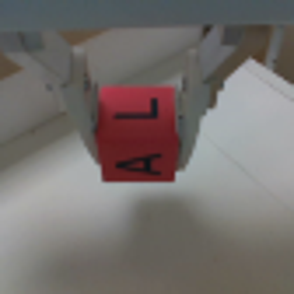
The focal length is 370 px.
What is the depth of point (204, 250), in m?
0.216
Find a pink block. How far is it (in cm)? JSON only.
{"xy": [138, 134], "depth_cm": 17.0}
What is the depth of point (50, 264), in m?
0.217
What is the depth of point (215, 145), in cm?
26.4
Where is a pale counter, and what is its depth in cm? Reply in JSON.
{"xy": [148, 236], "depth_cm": 22.4}
